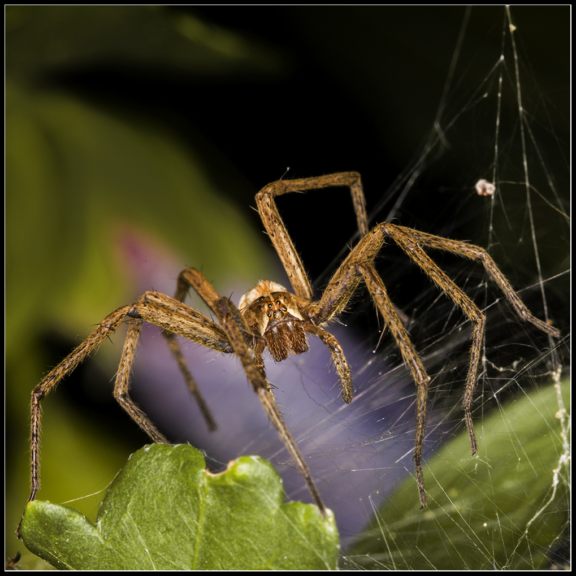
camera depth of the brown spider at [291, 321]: 4.1 cm
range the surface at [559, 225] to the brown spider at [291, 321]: 2.1 cm
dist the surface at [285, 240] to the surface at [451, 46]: 2.0 cm
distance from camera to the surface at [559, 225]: 4.5 cm
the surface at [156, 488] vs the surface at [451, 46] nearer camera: The surface at [156, 488]
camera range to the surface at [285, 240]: 4.6 cm
